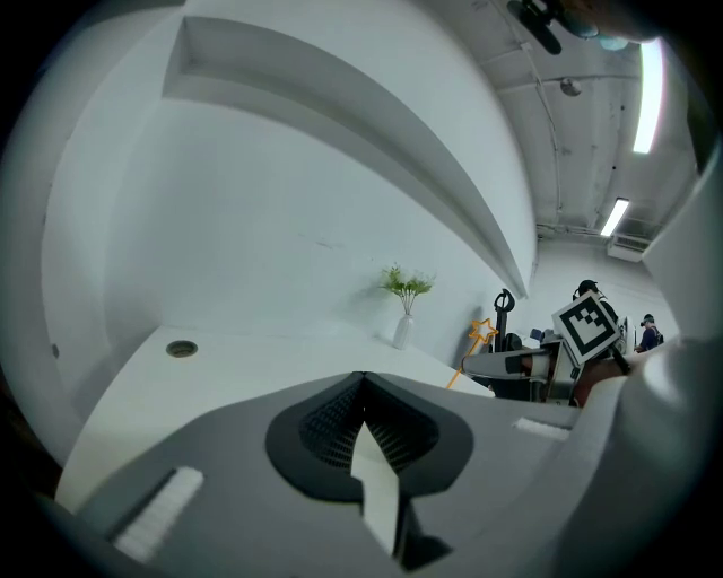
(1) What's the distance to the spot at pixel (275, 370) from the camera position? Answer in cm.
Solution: 30.3 centimeters
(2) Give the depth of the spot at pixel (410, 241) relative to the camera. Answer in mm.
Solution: 645 millimeters
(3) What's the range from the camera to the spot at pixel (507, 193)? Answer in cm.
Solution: 94.2 centimeters
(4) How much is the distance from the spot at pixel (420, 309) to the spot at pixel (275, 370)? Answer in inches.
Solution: 26.0 inches
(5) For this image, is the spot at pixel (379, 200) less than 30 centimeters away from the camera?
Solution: no
